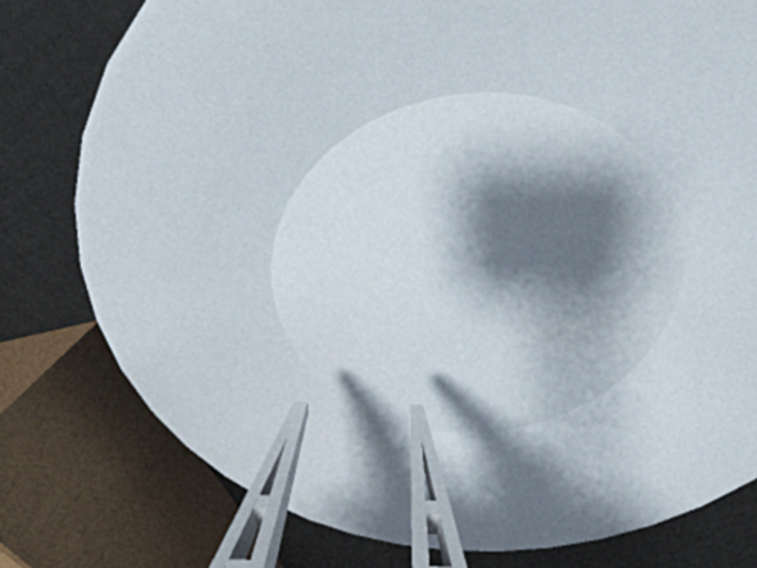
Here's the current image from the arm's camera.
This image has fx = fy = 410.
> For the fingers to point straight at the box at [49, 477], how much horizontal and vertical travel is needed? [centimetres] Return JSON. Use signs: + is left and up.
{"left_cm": 9.0, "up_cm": -2.0}
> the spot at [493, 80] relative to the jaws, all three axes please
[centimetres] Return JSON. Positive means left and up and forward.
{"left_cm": -3.3, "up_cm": 8.7, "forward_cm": 2.2}
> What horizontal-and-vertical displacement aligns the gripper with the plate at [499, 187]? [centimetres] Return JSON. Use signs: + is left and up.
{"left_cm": -3.8, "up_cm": 6.0}
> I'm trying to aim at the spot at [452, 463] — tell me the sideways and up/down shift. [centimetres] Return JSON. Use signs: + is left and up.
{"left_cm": -3.3, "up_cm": -5.3}
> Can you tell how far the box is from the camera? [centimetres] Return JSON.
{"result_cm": 12.0}
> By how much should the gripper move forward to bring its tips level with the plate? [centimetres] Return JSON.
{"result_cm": 2.3}
